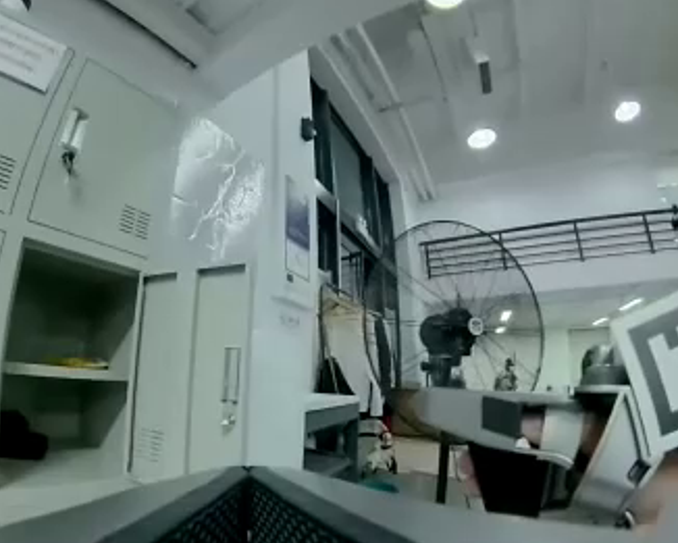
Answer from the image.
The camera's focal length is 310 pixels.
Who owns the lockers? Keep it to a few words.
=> Can't tell from the photo.
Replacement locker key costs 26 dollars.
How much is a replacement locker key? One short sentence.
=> A replacement locker key costs 26 dollars.
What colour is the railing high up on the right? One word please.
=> Black
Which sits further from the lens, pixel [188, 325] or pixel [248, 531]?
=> The farther one is pixel [188, 325].
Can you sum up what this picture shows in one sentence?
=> An indoor room with pale metal lockers on the left, a large spoked wheel standing near a table, a railing up high and round lights in the ceiling.
